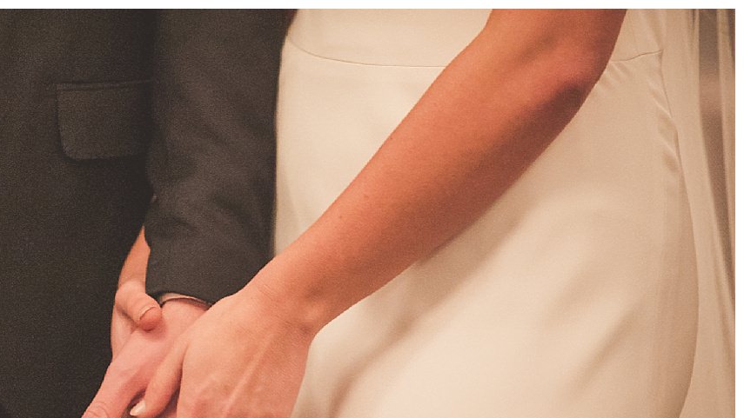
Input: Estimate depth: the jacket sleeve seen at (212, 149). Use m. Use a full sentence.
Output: From where the picture was taken, the jacket sleeve seen at (212, 149) is about 0.987 m away.
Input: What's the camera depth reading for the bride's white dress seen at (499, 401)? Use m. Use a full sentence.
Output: The bride's white dress seen at (499, 401) has a depth from the camera of 0.898 m.
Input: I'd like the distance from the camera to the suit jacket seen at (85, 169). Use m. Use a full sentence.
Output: The estimated depth of the suit jacket seen at (85, 169) from the camera is 1.009 m.
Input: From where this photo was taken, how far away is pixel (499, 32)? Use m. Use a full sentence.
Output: Pixel (499, 32) is at a depth of 0.874 m.
